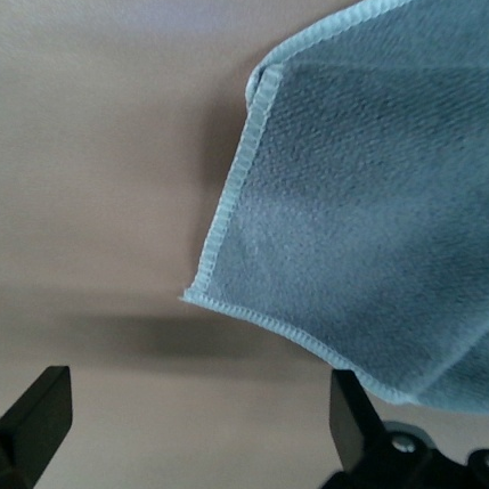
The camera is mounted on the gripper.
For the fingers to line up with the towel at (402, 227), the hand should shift 7 cm right.
